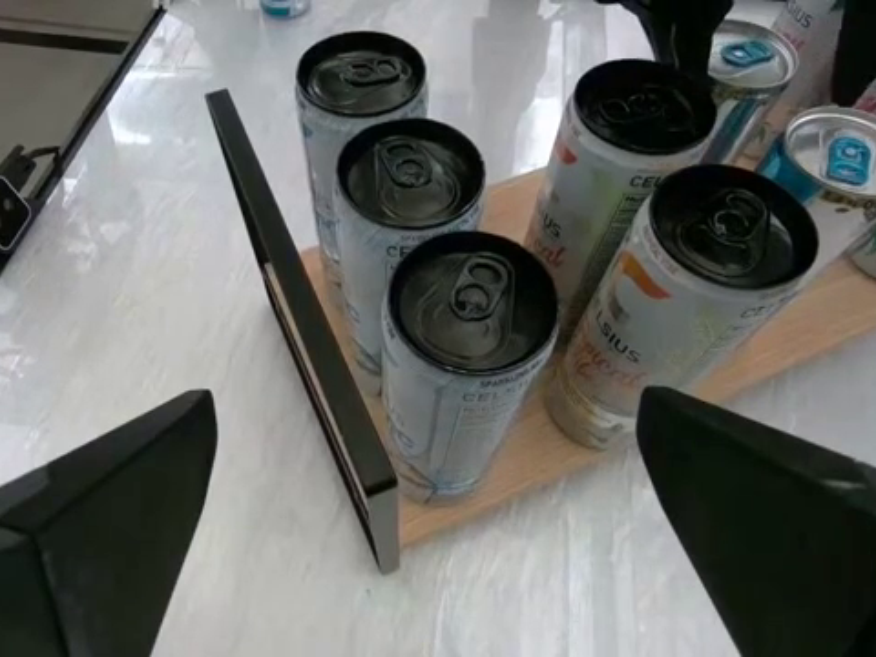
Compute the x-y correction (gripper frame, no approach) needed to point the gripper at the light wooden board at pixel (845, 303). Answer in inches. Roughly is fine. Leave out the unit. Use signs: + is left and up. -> [-11, -2]
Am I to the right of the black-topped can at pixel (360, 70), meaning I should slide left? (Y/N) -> Y
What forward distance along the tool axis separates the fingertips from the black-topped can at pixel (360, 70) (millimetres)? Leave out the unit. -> 173
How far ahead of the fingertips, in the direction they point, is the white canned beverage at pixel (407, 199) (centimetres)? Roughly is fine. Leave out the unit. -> 12
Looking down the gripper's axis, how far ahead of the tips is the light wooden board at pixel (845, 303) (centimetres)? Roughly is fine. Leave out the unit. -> 25
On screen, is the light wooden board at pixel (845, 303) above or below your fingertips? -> above
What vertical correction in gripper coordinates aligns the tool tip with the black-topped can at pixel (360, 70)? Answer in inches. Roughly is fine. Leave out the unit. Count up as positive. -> 3
